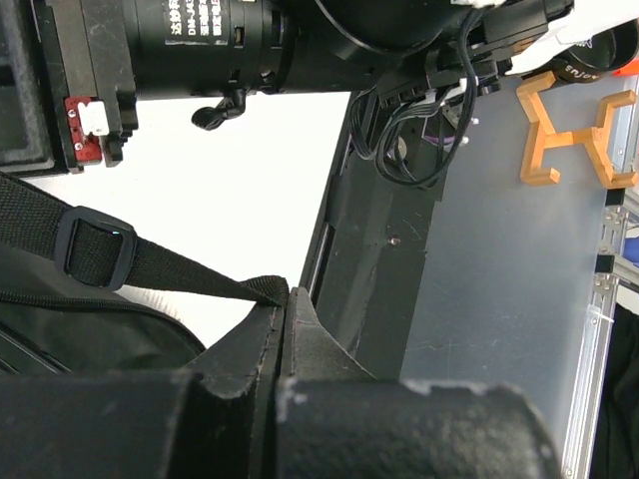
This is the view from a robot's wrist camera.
**Question:** Relative to the spot at (522, 430), how far back does the spot at (260, 110) sit (cm)? No need to be exact. Answer in a sentence.
**Answer:** With the spot at (522, 430) set to zero depth, the spot at (260, 110) sits at 39 centimeters.

**Question:** Relative to the spot at (276, 267), how far back does the spot at (631, 439) sit (cm)? No need to be exact. Answer in a sentence.
**Answer:** With the spot at (276, 267) set to zero depth, the spot at (631, 439) sits at 47 centimeters.

**Question:** Estimate how far from the lens the spot at (474, 200) is. Answer in cm. No need to be exact. Answer in a sentence.
**Answer:** From the lens, the spot at (474, 200) is about 58 centimeters away.

**Question:** Estimate, in the real 3D scene, the distance from the spot at (463, 164) to the spot at (522, 430). Answer in cm. No need to be exact. Answer in a sentence.
**Answer:** A straight line from the spot at (463, 164) to the spot at (522, 430) would be 58 centimeters long.

**Question:** Check: the spot at (463, 164) nearer than 99 centimeters to camera?
**Answer:** Yep.

**Question:** I'd like the distance from the camera to the spot at (528, 314). Answer in cm. No need to be exact. Answer in a sentence.
**Answer:** The camera is separated from the spot at (528, 314) by 64 centimeters.

**Question:** Judging from the image, how far is the spot at (631, 439) from the spot at (260, 110) (cm)? No need to be exact. Answer in a sentence.
**Answer:** The real-world distance between the spot at (631, 439) and the spot at (260, 110) is approximately 100 centimeters.

**Question:** Give the 3D distance separating the spot at (474, 200) and the spot at (528, 314). Answer in cm. No need to be exact. Answer in a sentence.
**Answer:** The actual distance between the spot at (474, 200) and the spot at (528, 314) is close to 20 centimeters.

